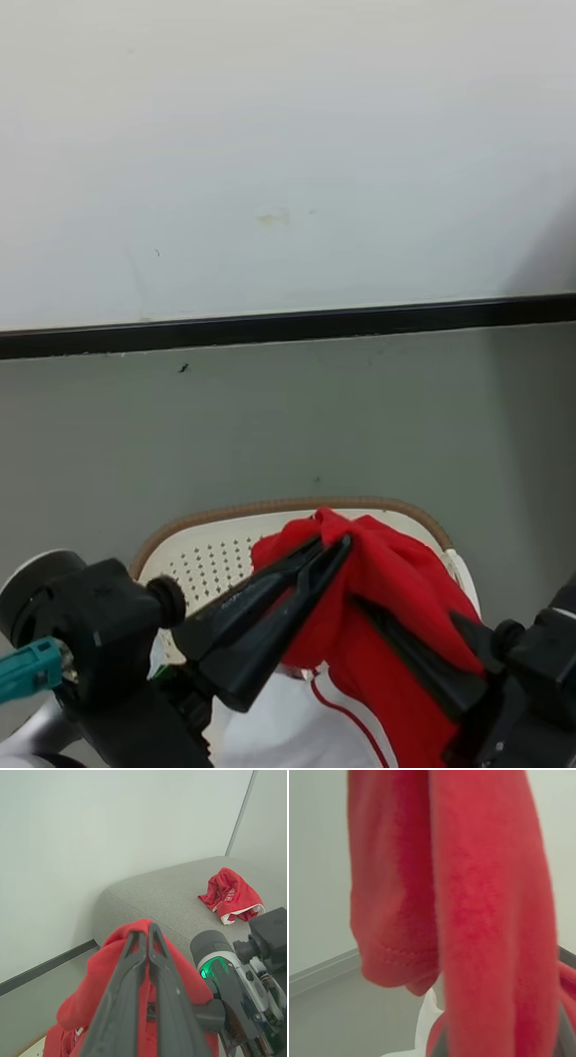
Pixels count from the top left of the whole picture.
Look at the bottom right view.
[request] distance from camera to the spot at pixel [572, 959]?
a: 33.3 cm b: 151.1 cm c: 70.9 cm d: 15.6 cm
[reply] c
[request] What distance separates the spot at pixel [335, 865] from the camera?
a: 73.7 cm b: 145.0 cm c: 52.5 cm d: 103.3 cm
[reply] a
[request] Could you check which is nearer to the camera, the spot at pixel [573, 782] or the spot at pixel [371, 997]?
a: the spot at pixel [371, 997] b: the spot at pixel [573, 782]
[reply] b
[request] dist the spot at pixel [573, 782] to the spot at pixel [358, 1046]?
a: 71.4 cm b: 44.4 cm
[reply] a
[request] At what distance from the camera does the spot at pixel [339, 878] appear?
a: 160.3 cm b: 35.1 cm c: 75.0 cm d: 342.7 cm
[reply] c
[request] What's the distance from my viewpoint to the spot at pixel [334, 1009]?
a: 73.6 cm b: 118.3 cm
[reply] a
